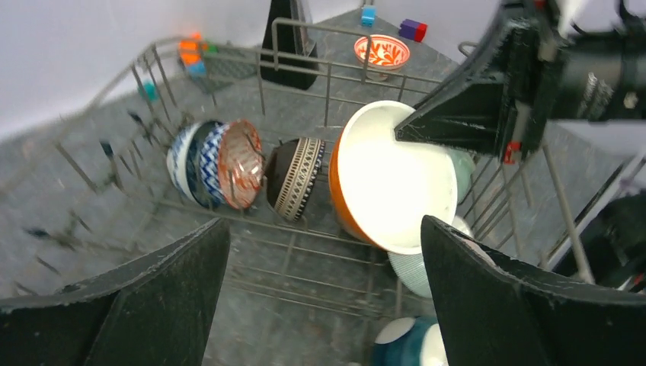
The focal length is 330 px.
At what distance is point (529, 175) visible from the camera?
0.57 metres

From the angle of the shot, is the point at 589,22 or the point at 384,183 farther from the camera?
the point at 589,22

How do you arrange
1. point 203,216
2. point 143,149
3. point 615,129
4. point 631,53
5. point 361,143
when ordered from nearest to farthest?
point 631,53 < point 361,143 < point 203,216 < point 143,149 < point 615,129

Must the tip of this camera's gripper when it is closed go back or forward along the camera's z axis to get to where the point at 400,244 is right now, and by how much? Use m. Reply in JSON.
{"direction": "forward", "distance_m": 0.100}

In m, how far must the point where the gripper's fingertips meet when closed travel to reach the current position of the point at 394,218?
0.14

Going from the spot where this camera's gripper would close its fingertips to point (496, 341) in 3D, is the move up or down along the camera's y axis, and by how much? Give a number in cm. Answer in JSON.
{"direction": "down", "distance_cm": 2.1}

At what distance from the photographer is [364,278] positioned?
1.450ft

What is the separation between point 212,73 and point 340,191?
0.56 meters

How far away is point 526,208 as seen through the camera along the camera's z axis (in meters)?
0.53

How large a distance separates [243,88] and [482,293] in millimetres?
651

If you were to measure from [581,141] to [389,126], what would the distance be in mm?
561

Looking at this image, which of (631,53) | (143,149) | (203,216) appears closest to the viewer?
(631,53)

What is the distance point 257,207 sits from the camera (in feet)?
1.64

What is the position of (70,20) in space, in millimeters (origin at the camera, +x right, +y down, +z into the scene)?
(-420, -267, 532)

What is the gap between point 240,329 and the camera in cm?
39.6

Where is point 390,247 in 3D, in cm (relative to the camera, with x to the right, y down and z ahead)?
(4.2, 4.3, 22.5)

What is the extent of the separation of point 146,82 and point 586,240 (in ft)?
2.52

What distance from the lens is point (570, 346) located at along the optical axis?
5.9 cm

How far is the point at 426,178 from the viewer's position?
0.943 ft

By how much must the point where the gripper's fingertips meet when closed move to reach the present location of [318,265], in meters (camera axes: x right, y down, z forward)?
(-0.011, 0.093, 0.301)

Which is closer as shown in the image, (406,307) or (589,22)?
(406,307)

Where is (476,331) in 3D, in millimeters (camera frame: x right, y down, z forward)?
(42, 42, 93)

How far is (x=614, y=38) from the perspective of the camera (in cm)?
18.9

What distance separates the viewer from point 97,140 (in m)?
0.56

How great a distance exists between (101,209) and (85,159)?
112 mm

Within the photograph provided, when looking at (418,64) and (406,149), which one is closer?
(406,149)

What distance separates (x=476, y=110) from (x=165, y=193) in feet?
1.49
